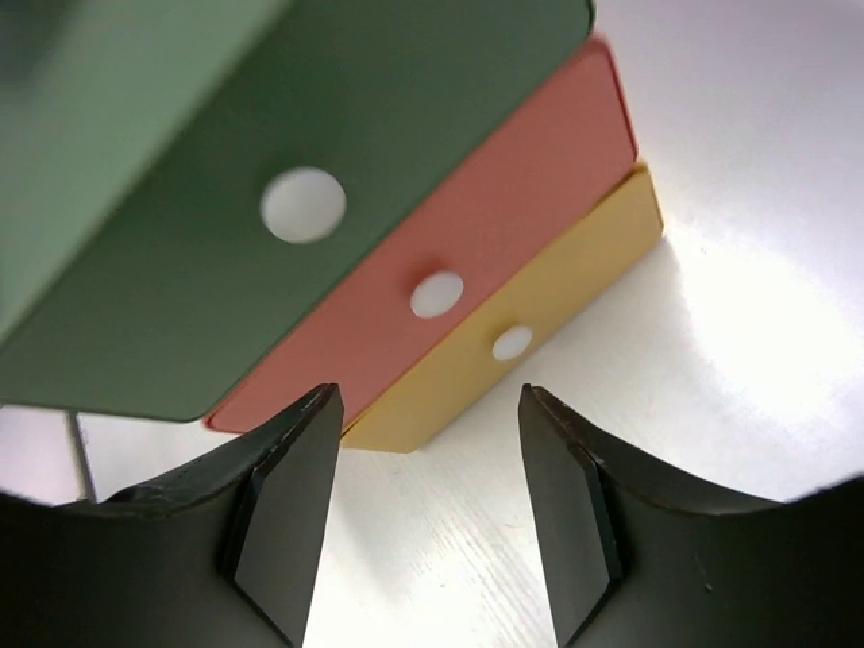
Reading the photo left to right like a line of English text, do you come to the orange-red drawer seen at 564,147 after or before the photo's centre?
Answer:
after
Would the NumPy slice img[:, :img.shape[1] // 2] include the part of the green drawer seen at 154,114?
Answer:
yes
